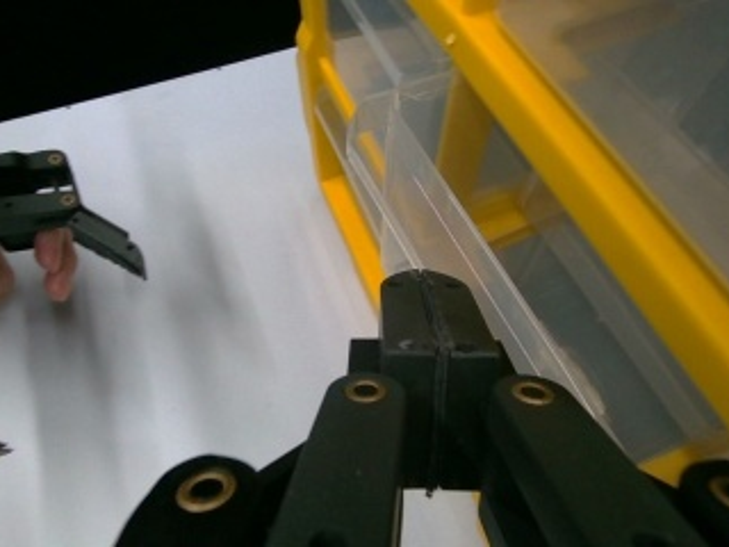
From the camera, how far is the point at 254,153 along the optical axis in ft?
1.248

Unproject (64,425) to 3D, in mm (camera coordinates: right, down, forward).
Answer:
(-174, 88, 289)

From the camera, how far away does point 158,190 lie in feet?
1.199

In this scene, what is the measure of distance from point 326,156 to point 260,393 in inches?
5.98

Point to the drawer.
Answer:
(459,240)

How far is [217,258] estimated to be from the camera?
339mm

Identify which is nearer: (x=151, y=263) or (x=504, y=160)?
(x=504, y=160)

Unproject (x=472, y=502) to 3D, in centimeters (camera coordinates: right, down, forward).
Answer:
(5.8, 12.3, 26.4)

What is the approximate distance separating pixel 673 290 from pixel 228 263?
29.2cm

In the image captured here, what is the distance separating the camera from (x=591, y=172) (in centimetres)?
9.4

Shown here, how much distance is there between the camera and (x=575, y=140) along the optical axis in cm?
9.8

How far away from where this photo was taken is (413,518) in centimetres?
26.1

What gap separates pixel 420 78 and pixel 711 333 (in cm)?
9.5

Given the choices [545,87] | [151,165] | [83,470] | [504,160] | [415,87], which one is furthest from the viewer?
[151,165]

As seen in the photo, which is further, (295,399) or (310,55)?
(295,399)

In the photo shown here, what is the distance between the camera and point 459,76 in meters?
0.132

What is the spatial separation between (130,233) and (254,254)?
0.090m

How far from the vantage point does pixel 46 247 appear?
9.78 inches
